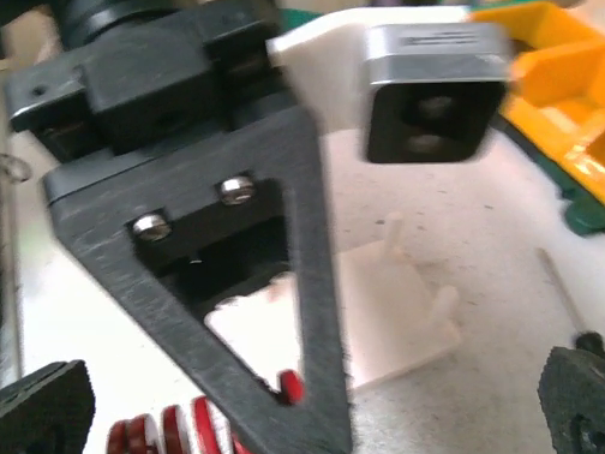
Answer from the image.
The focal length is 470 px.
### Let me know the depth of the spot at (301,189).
approximately 0.112 m

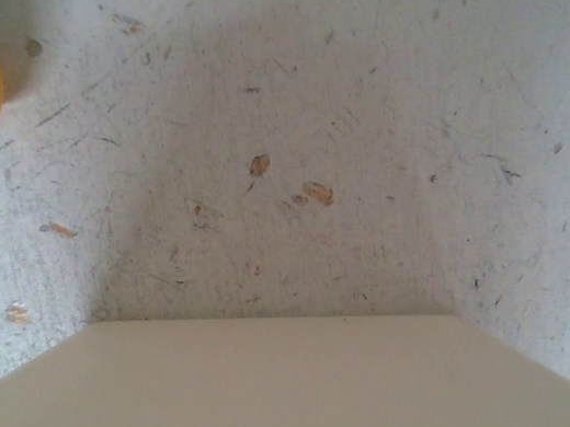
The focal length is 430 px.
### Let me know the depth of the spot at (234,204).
approximately 0.095 m

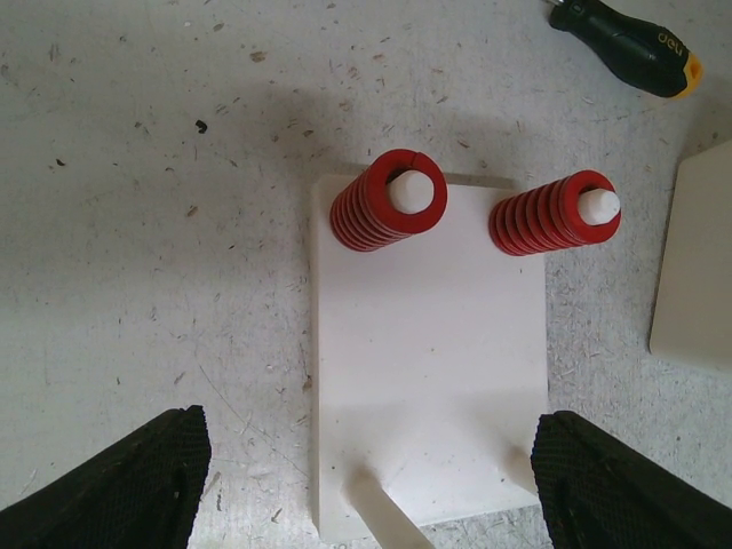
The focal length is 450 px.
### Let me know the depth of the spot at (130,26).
approximately 0.184 m

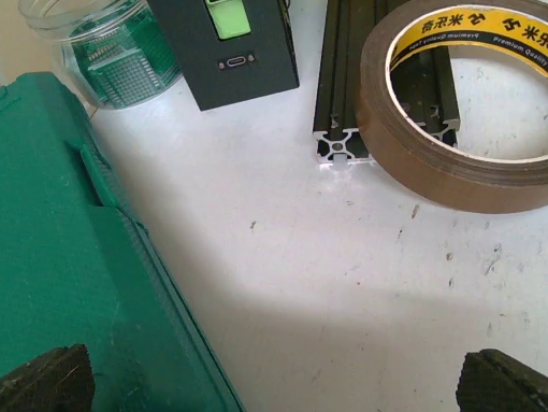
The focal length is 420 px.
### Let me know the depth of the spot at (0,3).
approximately 0.293 m

